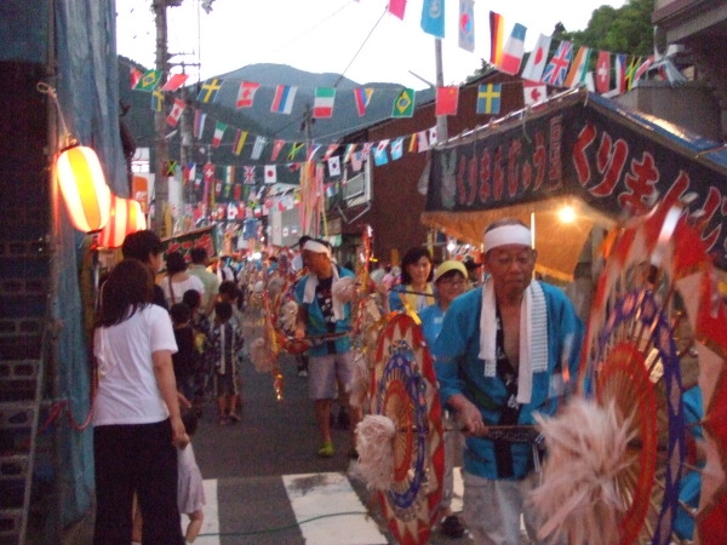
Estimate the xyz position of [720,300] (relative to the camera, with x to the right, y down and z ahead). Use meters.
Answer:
(0.86, 0.07, 2.29)

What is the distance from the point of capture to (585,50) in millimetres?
15234

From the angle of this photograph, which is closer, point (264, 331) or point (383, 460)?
point (383, 460)

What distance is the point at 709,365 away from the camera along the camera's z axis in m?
2.26

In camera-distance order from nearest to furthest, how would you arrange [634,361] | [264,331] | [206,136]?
1. [634,361]
2. [264,331]
3. [206,136]

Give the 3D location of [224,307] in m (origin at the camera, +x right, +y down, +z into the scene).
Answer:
(-1.73, 0.43, 11.91)

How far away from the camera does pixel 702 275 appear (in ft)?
7.69

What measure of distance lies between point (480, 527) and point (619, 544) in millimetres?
1470

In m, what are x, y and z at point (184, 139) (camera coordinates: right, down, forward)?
(-6.47, -4.80, 34.56)

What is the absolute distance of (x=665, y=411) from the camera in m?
2.54

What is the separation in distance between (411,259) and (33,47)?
3475mm

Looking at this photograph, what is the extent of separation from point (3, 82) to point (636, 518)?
6.67m

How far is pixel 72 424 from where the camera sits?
6422mm

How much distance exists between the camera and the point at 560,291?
13.8 ft

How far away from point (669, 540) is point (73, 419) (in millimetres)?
4890

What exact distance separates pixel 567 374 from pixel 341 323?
5137mm

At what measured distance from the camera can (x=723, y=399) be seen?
221 centimetres

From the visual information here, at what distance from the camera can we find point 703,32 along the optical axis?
13344 mm

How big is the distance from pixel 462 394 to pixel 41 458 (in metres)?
4.20

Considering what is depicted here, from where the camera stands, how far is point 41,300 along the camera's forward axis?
26.5 ft

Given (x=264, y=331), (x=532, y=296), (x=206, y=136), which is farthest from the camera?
(x=206, y=136)

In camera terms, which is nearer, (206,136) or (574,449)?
(574,449)

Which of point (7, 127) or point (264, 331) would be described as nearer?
point (7, 127)
